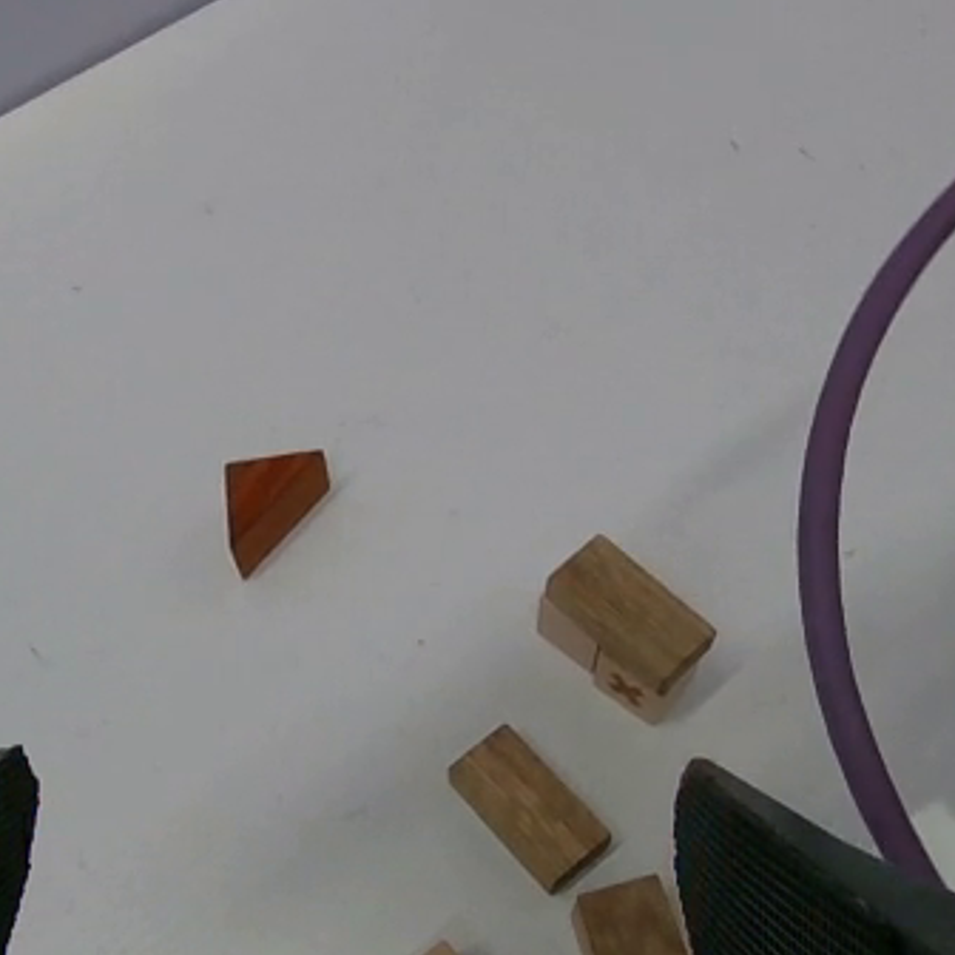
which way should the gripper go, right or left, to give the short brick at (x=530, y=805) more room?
left
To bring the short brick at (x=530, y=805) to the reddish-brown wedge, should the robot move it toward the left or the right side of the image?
left
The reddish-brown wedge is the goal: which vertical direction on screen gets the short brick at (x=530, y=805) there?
up
